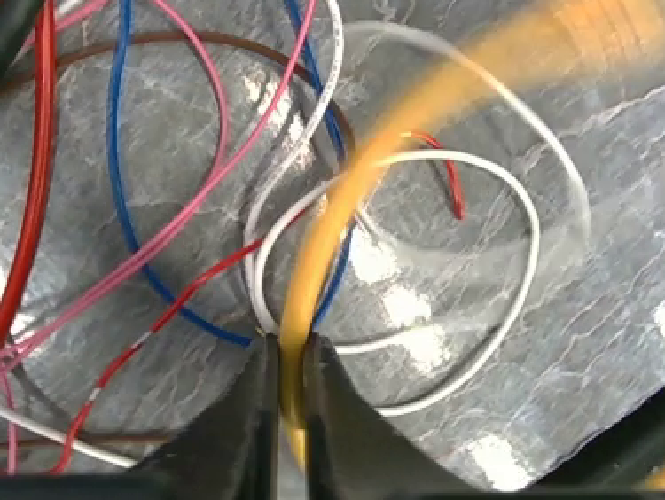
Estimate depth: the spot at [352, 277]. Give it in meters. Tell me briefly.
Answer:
In this image, the depth of the spot at [352, 277] is roughly 0.154 meters.
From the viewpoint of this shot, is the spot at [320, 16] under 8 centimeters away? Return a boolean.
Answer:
False
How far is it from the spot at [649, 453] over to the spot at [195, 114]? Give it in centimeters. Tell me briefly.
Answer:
As the crow flies, the spot at [649, 453] to the spot at [195, 114] is 14.7 centimeters.
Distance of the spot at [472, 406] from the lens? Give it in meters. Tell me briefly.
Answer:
The spot at [472, 406] has a depth from the camera of 0.169 meters.
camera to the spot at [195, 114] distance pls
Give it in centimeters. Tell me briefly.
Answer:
Measured from the camera, the spot at [195, 114] is 13.9 centimeters away.
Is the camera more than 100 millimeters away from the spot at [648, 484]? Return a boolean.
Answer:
True
